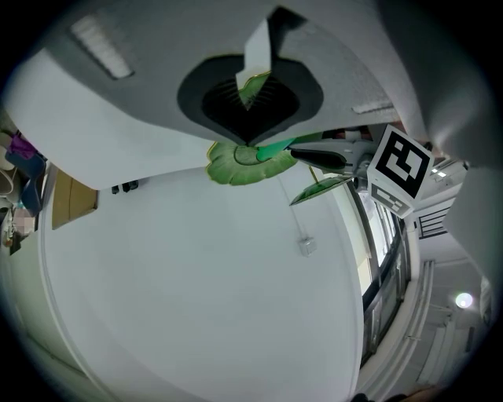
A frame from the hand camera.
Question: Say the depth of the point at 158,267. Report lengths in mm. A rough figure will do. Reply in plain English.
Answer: The camera is 403 mm from the point at 158,267.

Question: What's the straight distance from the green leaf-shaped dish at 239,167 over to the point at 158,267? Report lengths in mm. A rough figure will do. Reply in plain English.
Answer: Roughly 532 mm in a straight line.

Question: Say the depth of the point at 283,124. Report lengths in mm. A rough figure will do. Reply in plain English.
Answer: Estimated at 60 mm.

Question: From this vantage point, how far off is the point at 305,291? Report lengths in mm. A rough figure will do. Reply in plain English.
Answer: Its depth is about 514 mm.

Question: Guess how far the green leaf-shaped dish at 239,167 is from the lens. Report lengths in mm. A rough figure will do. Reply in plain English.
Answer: That's 239 mm.

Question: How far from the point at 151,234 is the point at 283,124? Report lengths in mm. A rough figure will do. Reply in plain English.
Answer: It comes to 612 mm.

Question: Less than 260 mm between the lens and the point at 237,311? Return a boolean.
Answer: false

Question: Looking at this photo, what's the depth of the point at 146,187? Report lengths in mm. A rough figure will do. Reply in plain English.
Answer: Somewhere near 476 mm.

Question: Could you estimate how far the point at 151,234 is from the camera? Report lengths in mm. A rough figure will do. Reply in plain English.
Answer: 432 mm.

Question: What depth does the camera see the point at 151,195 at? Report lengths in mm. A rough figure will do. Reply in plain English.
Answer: 473 mm, roughly.

